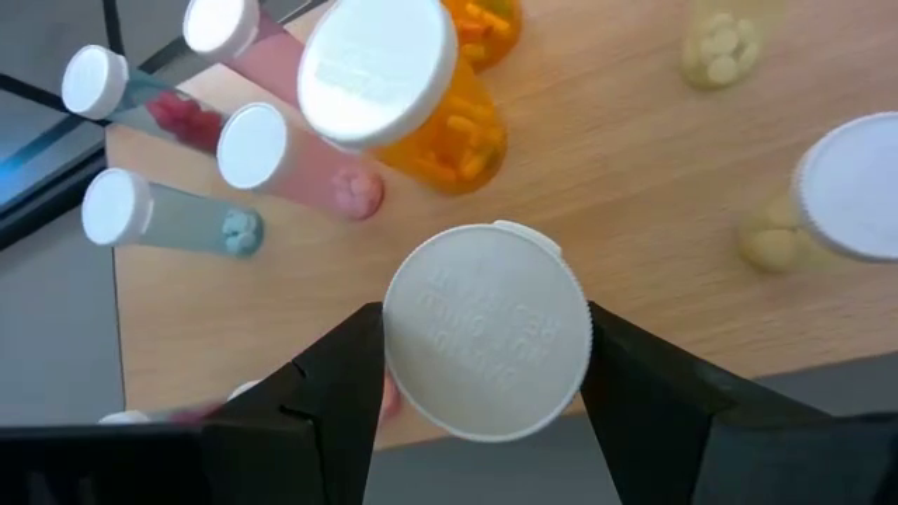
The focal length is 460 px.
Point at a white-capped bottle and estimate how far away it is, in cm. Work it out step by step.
Position in the image: (486, 349)
Endpoints: (481, 224), (494, 443)
Span in pixels = √((494 - 481)² + (443 - 224)²) = 219 px
Real span ≈ 4.4 cm
Depth = focal length · real span / span in pixels = 460 · 4.4 / 219 = 9.2 cm
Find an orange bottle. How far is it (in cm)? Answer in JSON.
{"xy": [420, 114], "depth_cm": 10.4}
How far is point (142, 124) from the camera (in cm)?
18.3
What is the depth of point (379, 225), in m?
0.184
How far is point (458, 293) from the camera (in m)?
0.096
